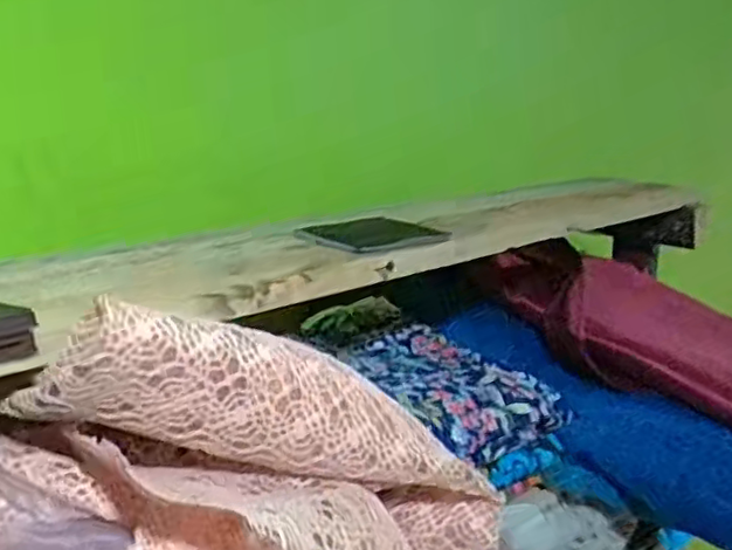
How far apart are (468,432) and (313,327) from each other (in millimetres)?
230

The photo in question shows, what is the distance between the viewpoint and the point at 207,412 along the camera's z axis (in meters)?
0.362

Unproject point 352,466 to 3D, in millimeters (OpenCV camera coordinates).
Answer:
(-7, 101, 402)

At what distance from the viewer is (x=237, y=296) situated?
42.7 cm

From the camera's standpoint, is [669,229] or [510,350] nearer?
[510,350]

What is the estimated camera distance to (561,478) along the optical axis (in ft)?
2.241

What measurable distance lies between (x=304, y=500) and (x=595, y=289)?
2.083 ft

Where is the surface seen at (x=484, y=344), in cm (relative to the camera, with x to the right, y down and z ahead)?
(13.1, 7.7, 84.1)

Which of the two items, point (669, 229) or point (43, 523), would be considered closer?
point (43, 523)

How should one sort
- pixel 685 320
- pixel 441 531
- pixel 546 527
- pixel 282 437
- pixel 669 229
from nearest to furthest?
pixel 282 437, pixel 441 531, pixel 546 527, pixel 685 320, pixel 669 229

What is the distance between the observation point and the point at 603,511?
0.747m

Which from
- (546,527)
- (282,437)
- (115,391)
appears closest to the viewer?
(115,391)

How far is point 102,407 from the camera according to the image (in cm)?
34.6

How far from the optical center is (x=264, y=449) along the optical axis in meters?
0.385

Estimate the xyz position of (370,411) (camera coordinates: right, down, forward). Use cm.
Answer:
(0.2, 7.4, 41.6)

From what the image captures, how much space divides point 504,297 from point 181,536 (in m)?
0.530

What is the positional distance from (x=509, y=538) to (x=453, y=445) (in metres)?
0.199

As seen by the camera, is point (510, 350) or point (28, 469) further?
point (510, 350)

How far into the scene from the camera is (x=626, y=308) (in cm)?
88.2

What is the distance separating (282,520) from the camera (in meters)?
0.324

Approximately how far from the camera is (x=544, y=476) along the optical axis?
679 mm

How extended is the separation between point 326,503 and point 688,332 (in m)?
0.576

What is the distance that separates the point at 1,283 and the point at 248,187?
1.778 feet
